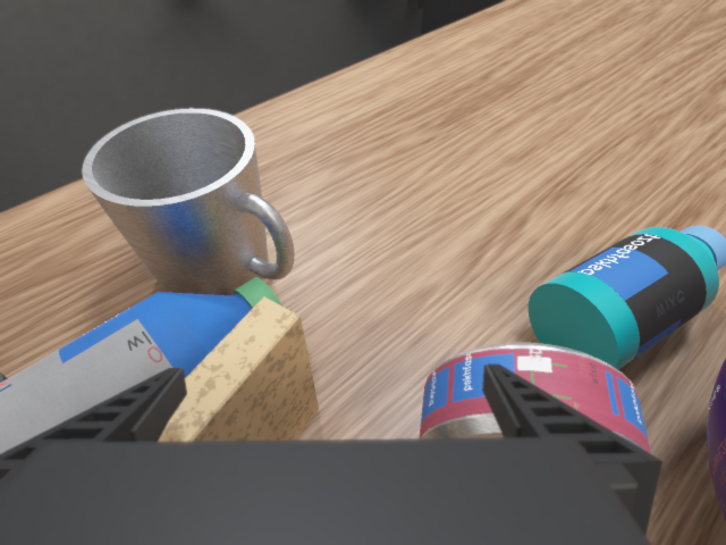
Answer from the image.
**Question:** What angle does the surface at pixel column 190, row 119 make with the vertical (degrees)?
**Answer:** about 3 deg

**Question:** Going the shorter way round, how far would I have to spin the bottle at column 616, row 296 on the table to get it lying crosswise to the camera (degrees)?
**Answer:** about 31 deg

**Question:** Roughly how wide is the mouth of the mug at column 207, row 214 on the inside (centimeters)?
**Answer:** about 7.7 cm

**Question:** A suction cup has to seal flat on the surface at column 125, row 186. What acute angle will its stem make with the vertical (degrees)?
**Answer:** about 85 deg

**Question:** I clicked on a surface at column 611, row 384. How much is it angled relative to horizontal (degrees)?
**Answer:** about 28 deg

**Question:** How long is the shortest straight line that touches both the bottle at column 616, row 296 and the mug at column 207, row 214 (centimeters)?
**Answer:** about 13.2 cm

